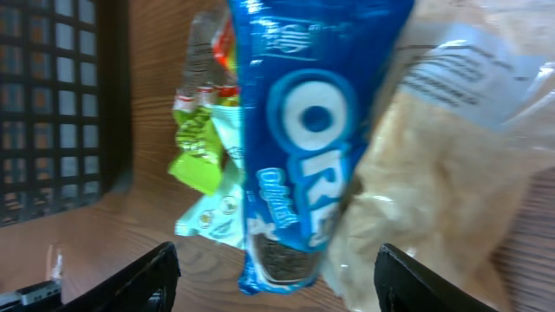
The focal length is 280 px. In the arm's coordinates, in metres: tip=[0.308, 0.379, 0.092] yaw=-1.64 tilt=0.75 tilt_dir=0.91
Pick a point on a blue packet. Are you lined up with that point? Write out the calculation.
Blue packet: pixel (315, 43)
Spot straight below the gripper: (326, 231)
Gap right in the picture ≈ 0.016 m (as if seen from straight overhead; perspective puts the point's pixel left of the landing spot)
Gap up in the picture ≈ 0.066 m
Picture right, in the arm's axes = (cos(yaw), sin(yaw)) = (cos(-1.64), sin(-1.64)) = (-0.069, -0.998)
Picture up, in the arm's axes = (-sin(yaw), cos(yaw)) = (0.998, -0.069)
Move = gap right × picture right + gap up × picture up = 0.016 × (-0.069, -0.998) + 0.066 × (0.998, -0.069) = (0.065, -0.021) m
Goal = tip + move = (0.308, 0.379) + (0.065, -0.021) = (0.373, 0.358) m
Length of the move = √(0.065² + (-0.021)²) = 0.068 m
Lined up (within 0.02 m)? 0.068 ≥ 0.02, so no
